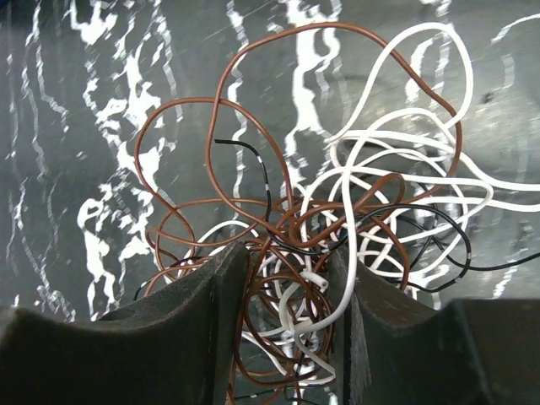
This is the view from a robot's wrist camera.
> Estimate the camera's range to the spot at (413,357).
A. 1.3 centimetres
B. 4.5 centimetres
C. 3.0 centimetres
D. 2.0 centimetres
B
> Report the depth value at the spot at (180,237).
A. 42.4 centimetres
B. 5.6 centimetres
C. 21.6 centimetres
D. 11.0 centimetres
C
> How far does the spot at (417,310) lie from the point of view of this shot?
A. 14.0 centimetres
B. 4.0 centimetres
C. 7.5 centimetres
C
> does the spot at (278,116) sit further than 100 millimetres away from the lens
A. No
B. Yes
B
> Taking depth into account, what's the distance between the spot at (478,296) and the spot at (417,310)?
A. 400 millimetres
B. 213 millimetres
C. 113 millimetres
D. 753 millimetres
C
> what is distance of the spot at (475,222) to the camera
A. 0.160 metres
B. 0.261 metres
A
